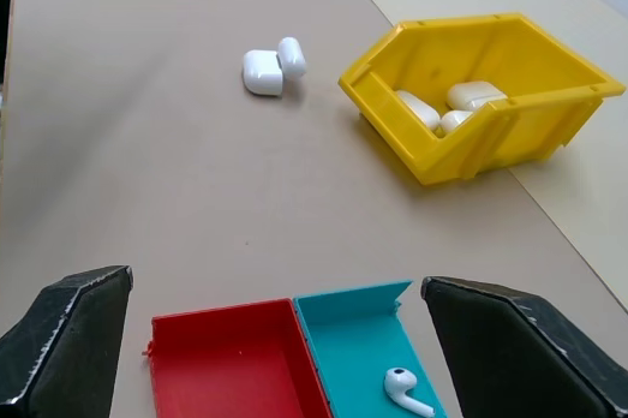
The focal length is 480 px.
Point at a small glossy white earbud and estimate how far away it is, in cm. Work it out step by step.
Location: (399, 380)
Opposite edges: (392, 369), (418, 415)
Size in pixels = sqrt((418 - 392)**2 + (415 - 369)**2) = 53 px
True size ~ 2.5 cm
Depth = focal length * true size / size in pixels = 480 * 2.5 / 53 = 22.6 cm
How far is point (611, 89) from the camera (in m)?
0.342
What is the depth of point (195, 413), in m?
0.217
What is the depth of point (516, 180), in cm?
37.1
